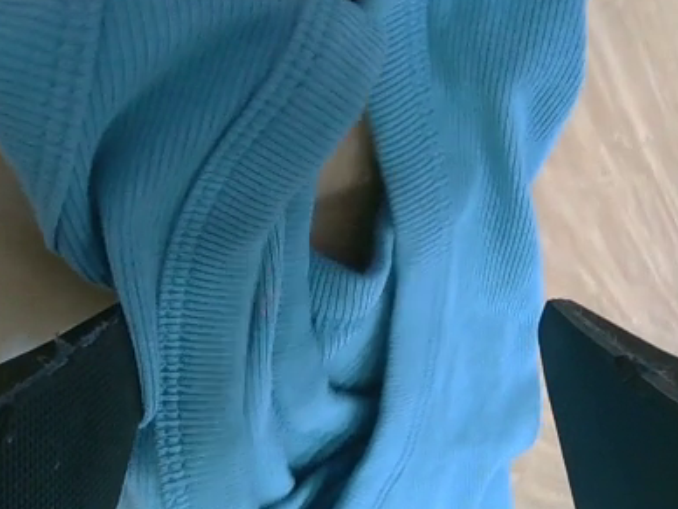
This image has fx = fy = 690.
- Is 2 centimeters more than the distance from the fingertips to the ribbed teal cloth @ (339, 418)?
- no
